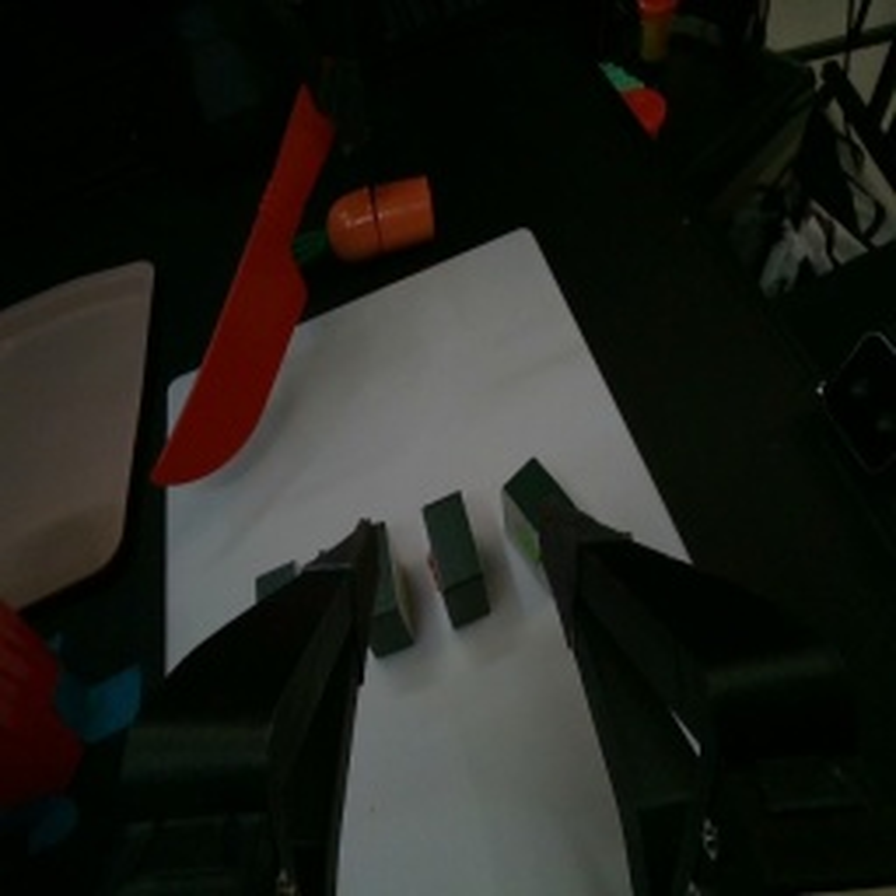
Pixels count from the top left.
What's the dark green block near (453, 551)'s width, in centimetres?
About 1.9 cm.
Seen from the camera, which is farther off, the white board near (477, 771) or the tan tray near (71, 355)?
The tan tray.
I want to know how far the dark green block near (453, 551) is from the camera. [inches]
About 10.1 in.
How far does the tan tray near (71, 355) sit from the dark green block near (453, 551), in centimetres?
About 33.9 cm.
